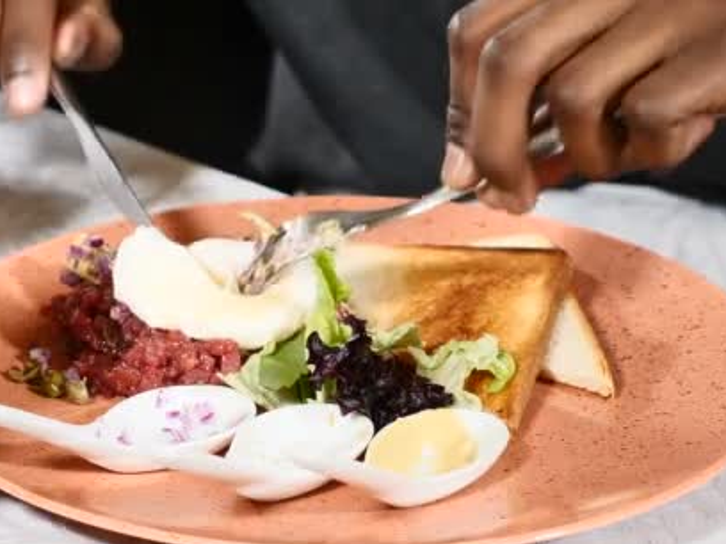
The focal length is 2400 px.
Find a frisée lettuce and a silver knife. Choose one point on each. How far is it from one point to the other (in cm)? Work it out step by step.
Frisée lettuce: at (365, 363), depth ≈ 77.1 cm
Silver knife: at (100, 157), depth ≈ 91.6 cm
Gap in the image plane ≈ 11.9 cm
Depth gap = 91.6 − 77.1 = 14.5 cm
Total distance = √(gap in the image plane² + depth gap²) = √(11.9² + 14.5²) = 18.8 cm
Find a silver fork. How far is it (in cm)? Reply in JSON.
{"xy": [344, 224], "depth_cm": 89.9}
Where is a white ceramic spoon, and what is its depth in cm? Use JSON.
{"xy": [134, 425], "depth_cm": 77.0}
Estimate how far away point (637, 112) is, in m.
0.801
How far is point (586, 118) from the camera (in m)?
0.805
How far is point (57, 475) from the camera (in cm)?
74.4
